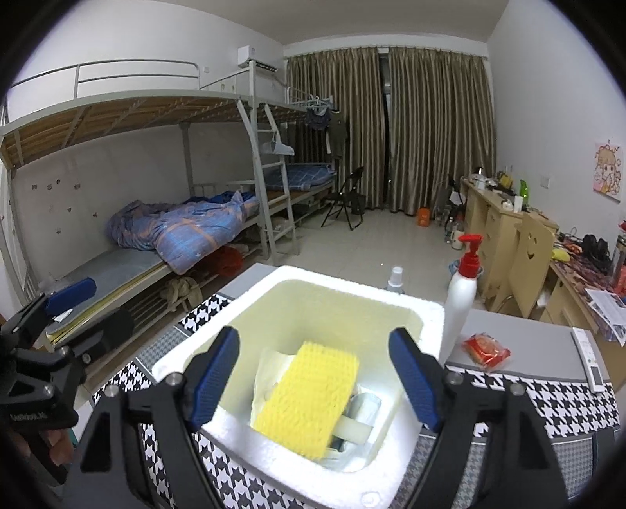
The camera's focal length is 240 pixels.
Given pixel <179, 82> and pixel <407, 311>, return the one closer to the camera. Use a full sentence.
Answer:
Of pixel <179, 82> and pixel <407, 311>, the lower depth value goes to pixel <407, 311>.
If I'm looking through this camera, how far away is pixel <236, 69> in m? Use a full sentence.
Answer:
The estimated depth of pixel <236, 69> from the camera is 2.31 m.
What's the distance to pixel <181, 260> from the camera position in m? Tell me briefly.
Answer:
The scene depth at pixel <181, 260> is 1.22 m.
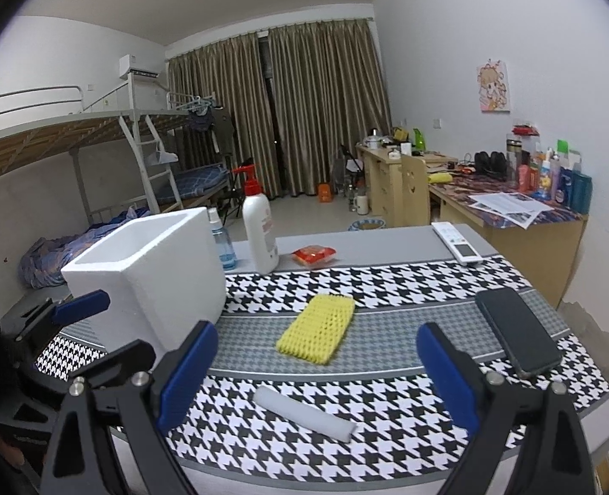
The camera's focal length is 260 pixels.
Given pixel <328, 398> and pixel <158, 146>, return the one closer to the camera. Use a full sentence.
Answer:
Of pixel <328, 398> and pixel <158, 146>, the lower depth value goes to pixel <328, 398>.
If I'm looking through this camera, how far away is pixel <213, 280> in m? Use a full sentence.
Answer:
The estimated depth of pixel <213, 280> from the camera is 0.37 m.
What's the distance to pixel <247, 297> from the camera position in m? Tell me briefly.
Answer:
The scene depth at pixel <247, 297> is 0.42 m.
